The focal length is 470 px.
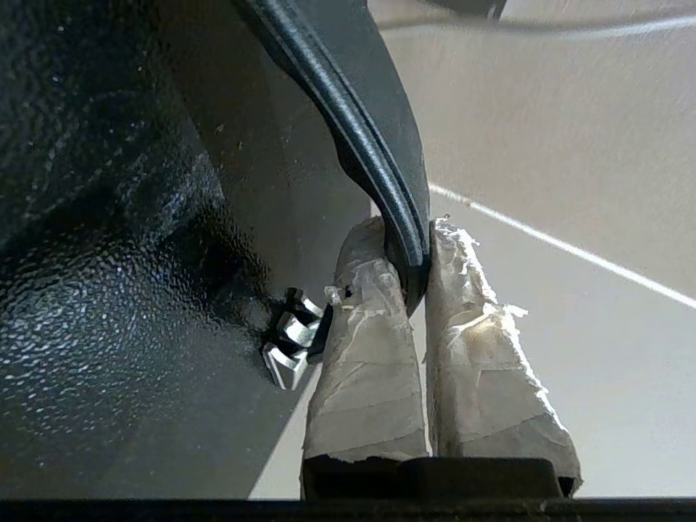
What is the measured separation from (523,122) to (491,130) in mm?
33

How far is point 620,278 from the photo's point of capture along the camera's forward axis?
503mm

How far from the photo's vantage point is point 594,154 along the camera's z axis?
0.37 m

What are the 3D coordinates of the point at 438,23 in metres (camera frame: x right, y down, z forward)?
(0.064, -0.168, 0.325)

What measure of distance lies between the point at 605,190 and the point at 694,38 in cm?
16.7

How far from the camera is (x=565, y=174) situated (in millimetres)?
406

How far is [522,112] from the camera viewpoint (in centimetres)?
36.5

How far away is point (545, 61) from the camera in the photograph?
1.021 ft

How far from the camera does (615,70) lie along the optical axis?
291 mm

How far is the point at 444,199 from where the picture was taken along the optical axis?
53.4 cm

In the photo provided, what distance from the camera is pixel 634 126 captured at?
324 mm

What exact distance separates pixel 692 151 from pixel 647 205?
81 mm

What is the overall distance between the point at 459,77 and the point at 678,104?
0.15m

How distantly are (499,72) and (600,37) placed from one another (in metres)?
0.08

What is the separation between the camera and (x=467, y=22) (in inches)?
12.27

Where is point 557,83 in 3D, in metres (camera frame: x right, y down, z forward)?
(0.150, -0.127, 0.322)

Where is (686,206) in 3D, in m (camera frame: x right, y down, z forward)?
(0.284, -0.045, 0.370)

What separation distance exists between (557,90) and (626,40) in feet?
0.20
